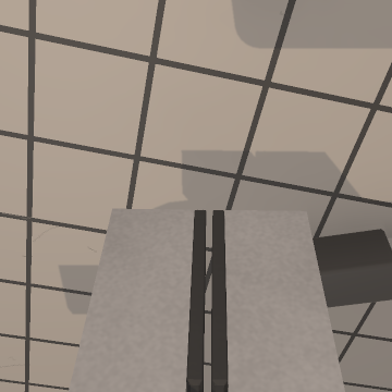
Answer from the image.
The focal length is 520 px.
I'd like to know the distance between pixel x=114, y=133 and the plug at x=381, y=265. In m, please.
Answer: 0.071
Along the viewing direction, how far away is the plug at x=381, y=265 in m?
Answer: 0.125
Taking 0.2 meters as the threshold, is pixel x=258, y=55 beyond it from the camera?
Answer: no
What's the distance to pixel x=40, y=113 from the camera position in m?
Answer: 0.118
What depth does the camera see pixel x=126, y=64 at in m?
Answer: 0.111
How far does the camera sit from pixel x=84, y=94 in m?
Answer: 0.115
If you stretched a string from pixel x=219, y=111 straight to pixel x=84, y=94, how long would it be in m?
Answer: 0.030
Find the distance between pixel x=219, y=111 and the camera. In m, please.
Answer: 0.117
